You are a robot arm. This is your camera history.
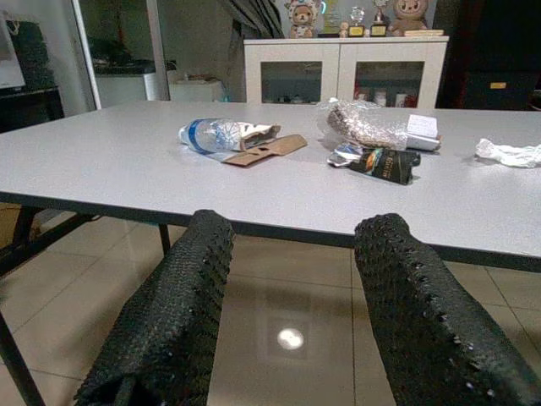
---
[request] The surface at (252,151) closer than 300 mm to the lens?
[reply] no
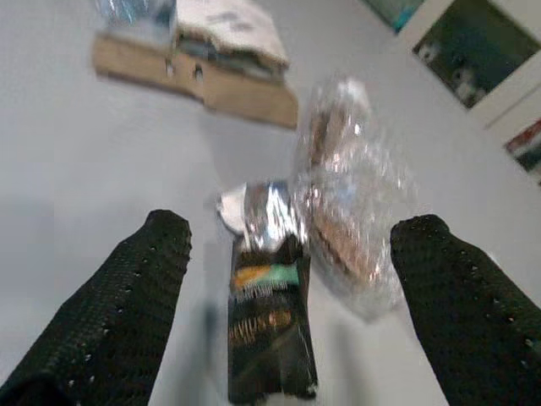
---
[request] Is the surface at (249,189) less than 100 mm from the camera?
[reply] no
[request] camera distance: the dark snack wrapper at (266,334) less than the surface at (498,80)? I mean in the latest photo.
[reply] yes
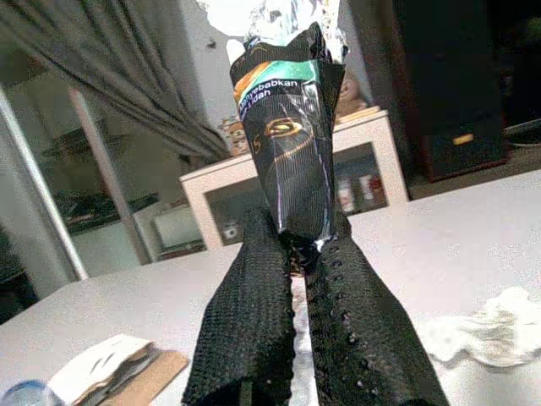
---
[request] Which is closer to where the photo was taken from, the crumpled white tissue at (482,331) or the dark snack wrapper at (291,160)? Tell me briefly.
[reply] Looks like the dark snack wrapper.
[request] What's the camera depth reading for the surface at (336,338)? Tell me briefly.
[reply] About 65 mm.
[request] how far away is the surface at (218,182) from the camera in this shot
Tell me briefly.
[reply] Looks like 1159 mm.
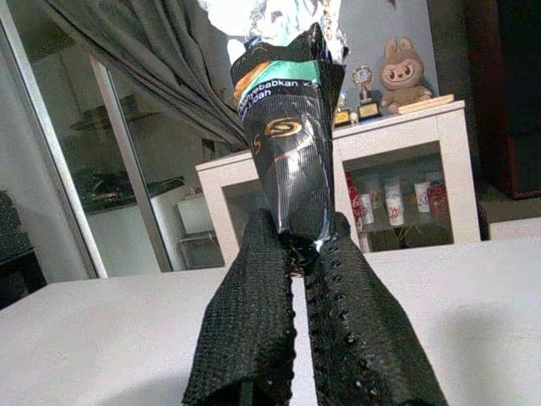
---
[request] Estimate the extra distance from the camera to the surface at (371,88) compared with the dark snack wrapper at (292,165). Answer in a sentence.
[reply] My estimate is 983 mm.
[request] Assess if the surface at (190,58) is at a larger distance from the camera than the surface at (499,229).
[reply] yes
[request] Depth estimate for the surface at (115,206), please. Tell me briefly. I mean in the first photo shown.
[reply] Roughly 403 mm from the viewpoint.
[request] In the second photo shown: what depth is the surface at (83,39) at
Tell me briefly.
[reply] 230 mm from the camera.
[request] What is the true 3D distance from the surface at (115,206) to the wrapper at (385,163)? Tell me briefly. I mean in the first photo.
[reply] Around 335 mm.
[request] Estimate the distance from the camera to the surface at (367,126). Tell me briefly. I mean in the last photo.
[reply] 857 mm, roughly.
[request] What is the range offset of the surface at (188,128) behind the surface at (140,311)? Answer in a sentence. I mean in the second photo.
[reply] The surface at (188,128) is farther by 160 mm.
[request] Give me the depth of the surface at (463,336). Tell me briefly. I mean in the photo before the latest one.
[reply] Somewhere near 283 mm.
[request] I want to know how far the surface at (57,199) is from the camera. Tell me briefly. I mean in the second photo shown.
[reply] 157 mm or so.
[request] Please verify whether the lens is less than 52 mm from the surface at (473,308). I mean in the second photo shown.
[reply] no
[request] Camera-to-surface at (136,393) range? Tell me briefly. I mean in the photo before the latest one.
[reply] Estimated at 362 mm.
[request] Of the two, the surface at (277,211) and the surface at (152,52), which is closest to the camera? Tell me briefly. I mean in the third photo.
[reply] Going with the surface at (277,211).
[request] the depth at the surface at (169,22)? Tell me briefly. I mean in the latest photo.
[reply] Looks like 1147 mm.
